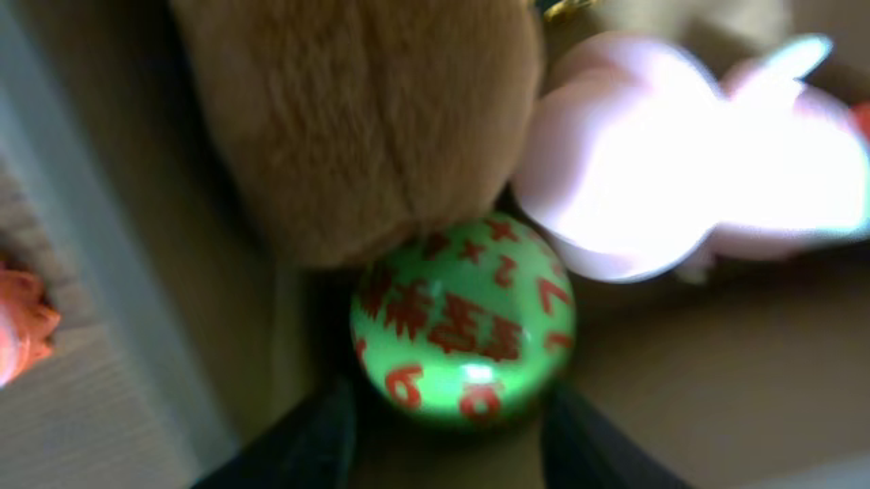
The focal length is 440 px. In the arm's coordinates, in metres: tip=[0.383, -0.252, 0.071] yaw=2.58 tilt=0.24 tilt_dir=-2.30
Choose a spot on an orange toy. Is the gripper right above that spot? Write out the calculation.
Orange toy: at (29, 318)
Going straight down, the gripper lands at: (433, 381)
Error right in the picture ≈ -0.146 m
Error up in the picture ≈ -0.009 m, after correcting for the viewing angle (in raw pixels, the point is above the landing spot)
Picture right, in the arm's axes = (cos(yaw), sin(yaw)) = (cos(2.58), sin(2.58)) = (-0.846, 0.533)
Picture up, in the arm's axes = (-sin(yaw), cos(yaw)) = (-0.533, -0.846)
Move = error right × picture right + error up × picture up = -0.146 × (-0.846, 0.533) + (-0.009) × (-0.533, -0.846) = (0.128, -0.070) m
New position = tip + move = (0.383, -0.252) + (0.128, -0.070) = (0.511, -0.322) m
Distance to move = √(0.128² + (-0.070)²) = 0.146 m
Lined up (within 0.02 m)? 0.146 ≥ 0.02, so no
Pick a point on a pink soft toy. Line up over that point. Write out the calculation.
Pink soft toy: at (684, 169)
Going straight down, the gripper lands at: (433, 381)
Error right in the picture ≈ 0.060 m
Error up in the picture ≈ 0.049 m
Picture right, in the arm's axes = (cos(yaw), sin(yaw)) = (cos(2.58), sin(2.58)) = (-0.846, 0.533)
Picture up, in the arm's axes = (-sin(yaw), cos(yaw)) = (-0.533, -0.846)
Move = error right × picture right + error up × picture up = 0.060 × (-0.846, 0.533) + 0.049 × (-0.533, -0.846) = (-0.077, -0.009) m
New position = tip + move = (0.383, -0.252) + (-0.077, -0.009) = (0.306, -0.261) m
Distance to move = √((-0.077)² + (-0.009)²) = 0.078 m
Lined up already (within 0.02 m)? 0.078 ≥ 0.02, so no
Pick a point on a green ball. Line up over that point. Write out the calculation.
Green ball: at (464, 306)
Going straight down, the gripper lands at: (433, 381)
Error right in the picture ≈ 0.008 m
Error up in the picture ≈ 0.018 m
Picture right, in the arm's axes = (cos(yaw), sin(yaw)) = (cos(2.58), sin(2.58)) = (-0.846, 0.533)
Picture up, in the arm's axes = (-sin(yaw), cos(yaw)) = (-0.533, -0.846)
Move = error right × picture right + error up × picture up = 0.008 × (-0.846, 0.533) + 0.018 × (-0.533, -0.846) = (-0.016, -0.011) m
New position = tip + move = (0.383, -0.252) + (-0.016, -0.011) = (0.367, -0.263) m
Distance to move = √((-0.016)² + (-0.011)²) = 0.019 m
Lined up already (within 0.02 m)? 0.019 < 0.02, so yes
